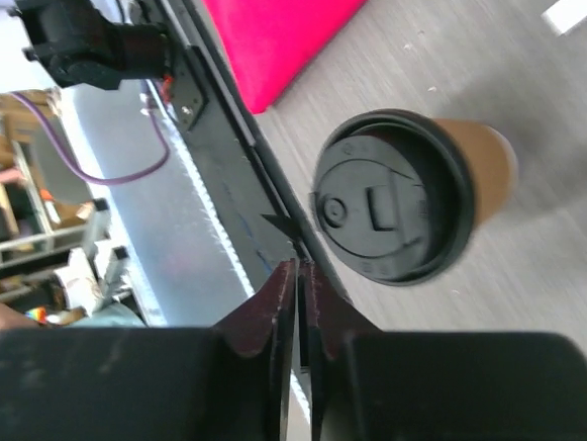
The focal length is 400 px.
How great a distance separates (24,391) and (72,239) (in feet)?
13.69

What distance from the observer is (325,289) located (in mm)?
110

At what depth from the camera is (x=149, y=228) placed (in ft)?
2.35

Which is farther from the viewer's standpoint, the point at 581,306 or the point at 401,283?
the point at 581,306

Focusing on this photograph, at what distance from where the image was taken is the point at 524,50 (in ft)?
0.70

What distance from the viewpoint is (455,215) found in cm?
16.8

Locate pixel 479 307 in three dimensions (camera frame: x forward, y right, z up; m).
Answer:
(0.275, 0.132, -0.062)

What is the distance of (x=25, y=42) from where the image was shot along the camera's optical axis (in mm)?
386

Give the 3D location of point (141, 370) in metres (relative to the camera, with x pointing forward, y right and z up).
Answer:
(0.033, -0.013, -0.012)

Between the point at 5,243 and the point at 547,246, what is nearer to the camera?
the point at 547,246

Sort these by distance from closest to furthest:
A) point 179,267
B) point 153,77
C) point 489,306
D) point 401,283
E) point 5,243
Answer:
point 401,283 < point 489,306 < point 153,77 < point 179,267 < point 5,243

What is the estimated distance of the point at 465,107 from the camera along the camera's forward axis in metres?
0.25

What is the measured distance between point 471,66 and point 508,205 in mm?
89

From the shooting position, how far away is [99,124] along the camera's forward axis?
0.78 metres

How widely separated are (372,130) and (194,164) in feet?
1.26

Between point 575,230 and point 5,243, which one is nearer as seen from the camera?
point 575,230

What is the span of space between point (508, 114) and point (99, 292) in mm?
1010

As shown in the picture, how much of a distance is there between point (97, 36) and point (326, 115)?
0.26m

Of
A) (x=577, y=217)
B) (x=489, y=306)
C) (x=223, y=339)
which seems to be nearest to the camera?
(x=223, y=339)

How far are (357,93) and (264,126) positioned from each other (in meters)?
0.12

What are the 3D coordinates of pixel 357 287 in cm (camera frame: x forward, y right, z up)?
(36.3, 5.9, -6.2)

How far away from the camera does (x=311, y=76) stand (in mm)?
338

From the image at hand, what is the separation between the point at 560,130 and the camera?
0.696 ft
